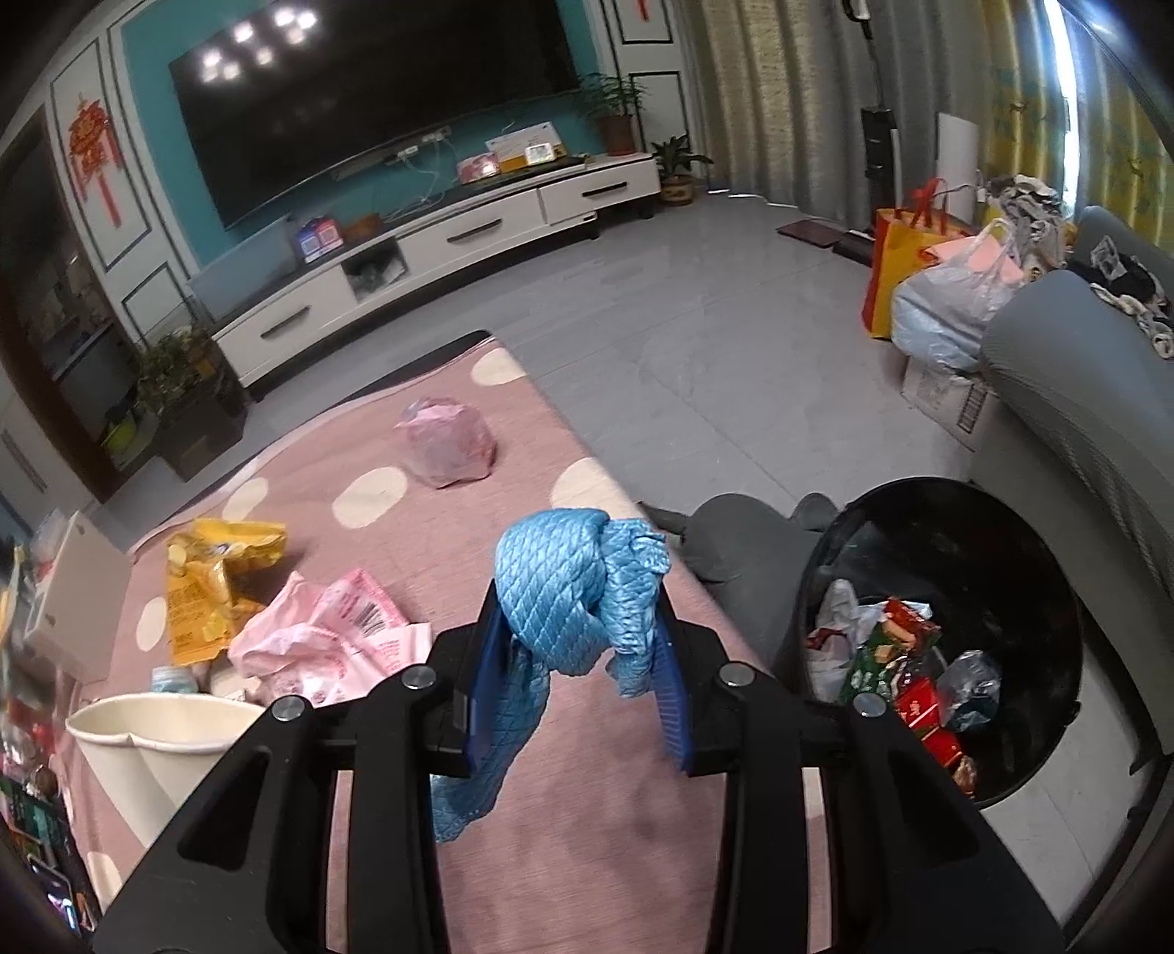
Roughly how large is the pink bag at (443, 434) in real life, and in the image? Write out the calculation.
Real span: about 6.4 cm
Edges: (436, 398), (453, 482)
Span in pixels = sqrt((453 - 436)^2 + (482 - 398)^2) = 86 px
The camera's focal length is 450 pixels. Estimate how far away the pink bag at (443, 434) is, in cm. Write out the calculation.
Distance from the camera = focal length * real span / span in pixels = 450 * 6.4 / 86 = 33.5 cm
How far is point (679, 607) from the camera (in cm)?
23.9
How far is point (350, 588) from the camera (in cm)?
24.2
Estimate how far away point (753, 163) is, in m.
1.872
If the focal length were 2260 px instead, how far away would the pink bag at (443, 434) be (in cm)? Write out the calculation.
Distance from the camera = focal length * real span / span in pixels = 2260 * 6.4 / 86 = 168.2 cm
